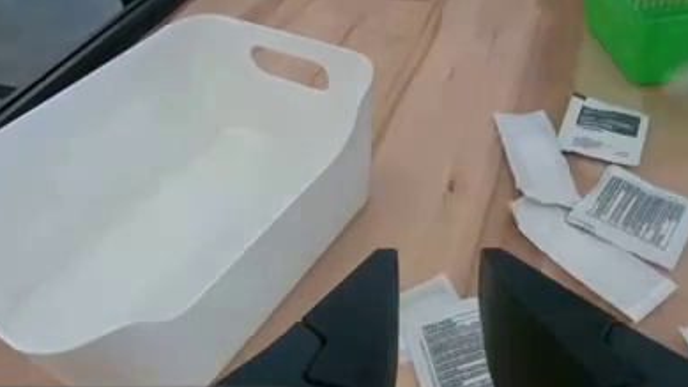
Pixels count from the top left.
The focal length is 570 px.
The spot at column 644, row 151 and the spot at column 536, row 52: which of them is farther from the lens?
Answer:
The spot at column 536, row 52 is farther.
How far away does the spot at column 298, row 55 sit from the point where this was shot?
Answer:
That's 330 mm.
If I'm looking through this camera, how far away is the spot at column 255, row 80?
Answer:
Approximately 358 mm.
Order the spot at column 110, row 25 and the spot at column 191, row 20 by distance to the camera: which is closest?
Answer:
The spot at column 191, row 20, it seems.
Range to the spot at column 50, row 20?
Answer:
Roughly 2595 mm.
